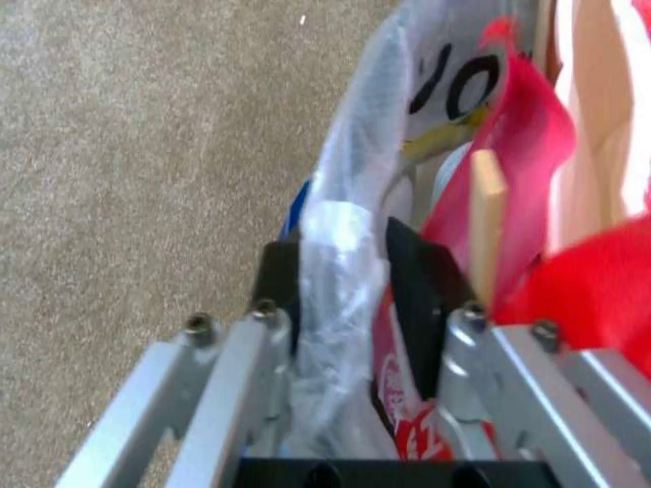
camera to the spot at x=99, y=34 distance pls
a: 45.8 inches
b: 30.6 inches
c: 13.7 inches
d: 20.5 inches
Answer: c
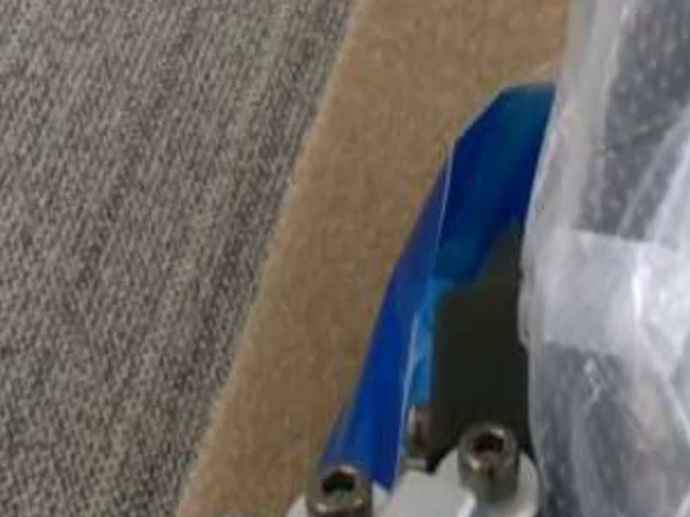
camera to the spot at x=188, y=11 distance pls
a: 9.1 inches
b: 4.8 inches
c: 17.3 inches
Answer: c
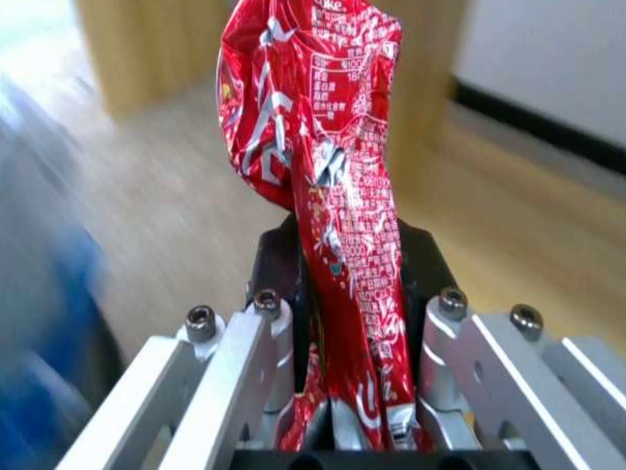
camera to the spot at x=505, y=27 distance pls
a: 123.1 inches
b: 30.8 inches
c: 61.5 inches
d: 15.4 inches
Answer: b
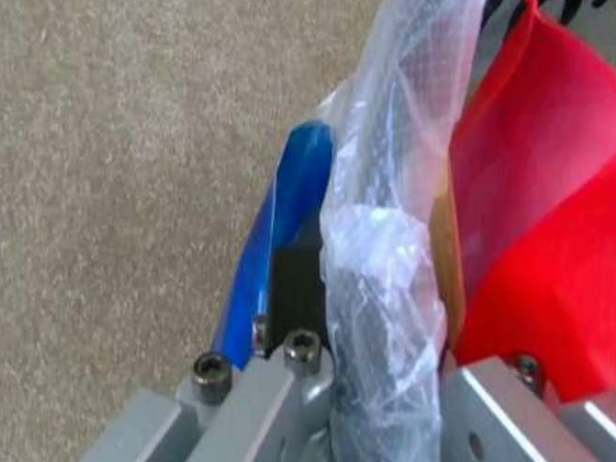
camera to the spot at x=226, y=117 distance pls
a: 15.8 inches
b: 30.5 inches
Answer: a
